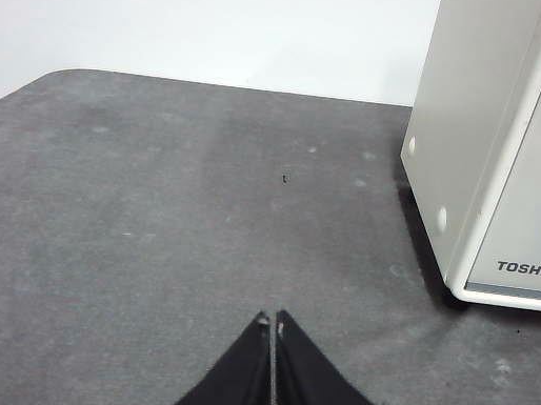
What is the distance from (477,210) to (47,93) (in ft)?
1.839

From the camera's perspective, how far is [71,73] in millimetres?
708

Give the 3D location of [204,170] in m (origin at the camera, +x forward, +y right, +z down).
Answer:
(0.473, -0.065, -0.031)

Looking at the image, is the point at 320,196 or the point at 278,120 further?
the point at 278,120

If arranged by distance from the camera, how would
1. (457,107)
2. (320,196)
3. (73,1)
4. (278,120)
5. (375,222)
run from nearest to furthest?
(457,107), (375,222), (320,196), (278,120), (73,1)

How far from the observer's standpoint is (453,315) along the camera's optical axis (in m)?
0.319

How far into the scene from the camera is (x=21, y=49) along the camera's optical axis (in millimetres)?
707

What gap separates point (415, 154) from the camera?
0.415m

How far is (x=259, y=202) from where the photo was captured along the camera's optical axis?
0.428 m

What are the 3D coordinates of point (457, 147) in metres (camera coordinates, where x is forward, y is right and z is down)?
(0.309, 0.120, -0.035)

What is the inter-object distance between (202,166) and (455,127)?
0.250m

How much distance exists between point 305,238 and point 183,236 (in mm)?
97

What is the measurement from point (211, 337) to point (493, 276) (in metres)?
0.176

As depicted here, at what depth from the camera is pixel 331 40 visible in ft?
2.212

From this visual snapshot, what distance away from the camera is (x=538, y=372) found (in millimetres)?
281

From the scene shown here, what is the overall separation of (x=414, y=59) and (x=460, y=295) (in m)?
0.467

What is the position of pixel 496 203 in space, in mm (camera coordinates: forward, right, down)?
(262, 124, 1)

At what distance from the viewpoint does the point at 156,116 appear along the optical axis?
23.27 inches

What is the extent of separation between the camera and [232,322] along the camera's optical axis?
296mm

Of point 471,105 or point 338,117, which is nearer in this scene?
point 471,105

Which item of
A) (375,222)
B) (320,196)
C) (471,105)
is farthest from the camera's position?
(320,196)

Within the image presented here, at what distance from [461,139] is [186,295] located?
0.203m

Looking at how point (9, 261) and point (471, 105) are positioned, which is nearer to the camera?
point (471, 105)
